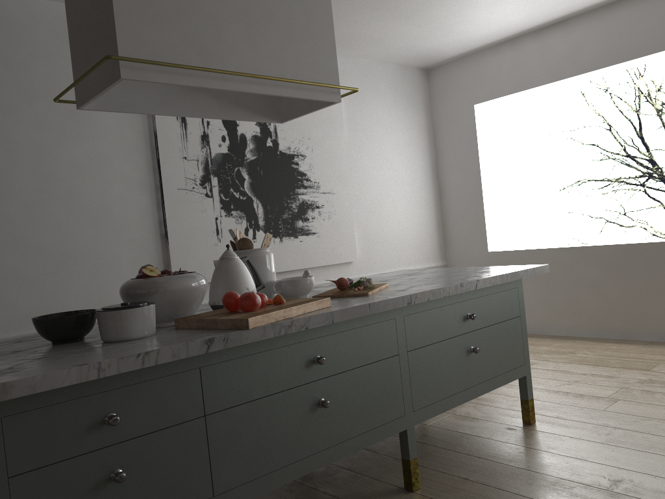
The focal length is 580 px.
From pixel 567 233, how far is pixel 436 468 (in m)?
3.17

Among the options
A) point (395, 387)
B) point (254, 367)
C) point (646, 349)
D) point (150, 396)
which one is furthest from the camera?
point (646, 349)

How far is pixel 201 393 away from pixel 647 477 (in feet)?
5.17

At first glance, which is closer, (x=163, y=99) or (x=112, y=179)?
(x=163, y=99)

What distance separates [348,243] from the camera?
14.5 ft

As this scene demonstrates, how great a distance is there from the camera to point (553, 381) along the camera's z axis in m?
3.29

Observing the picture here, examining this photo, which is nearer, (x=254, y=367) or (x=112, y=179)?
(x=254, y=367)

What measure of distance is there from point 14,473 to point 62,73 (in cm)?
251

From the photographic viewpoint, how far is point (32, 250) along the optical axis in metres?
2.99

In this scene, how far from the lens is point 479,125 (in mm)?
4951

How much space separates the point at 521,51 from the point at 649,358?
8.19 ft

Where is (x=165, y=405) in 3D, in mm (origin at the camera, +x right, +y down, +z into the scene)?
(-428, 399, 1473)

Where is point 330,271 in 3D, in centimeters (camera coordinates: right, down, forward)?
(-1, 16, 434)

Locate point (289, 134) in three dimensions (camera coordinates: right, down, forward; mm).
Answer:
(-307, -816, 4099)

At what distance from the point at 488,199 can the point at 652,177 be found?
1.25 m

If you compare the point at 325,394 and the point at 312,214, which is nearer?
the point at 325,394

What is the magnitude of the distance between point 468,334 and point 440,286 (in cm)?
33

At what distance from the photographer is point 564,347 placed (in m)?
4.08

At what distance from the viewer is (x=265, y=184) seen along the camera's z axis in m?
3.94

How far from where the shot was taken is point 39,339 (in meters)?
1.78

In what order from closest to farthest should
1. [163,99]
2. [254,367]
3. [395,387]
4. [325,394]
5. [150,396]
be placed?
[150,396] < [254,367] < [325,394] < [395,387] < [163,99]

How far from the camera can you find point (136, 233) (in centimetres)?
336

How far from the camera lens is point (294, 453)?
174cm
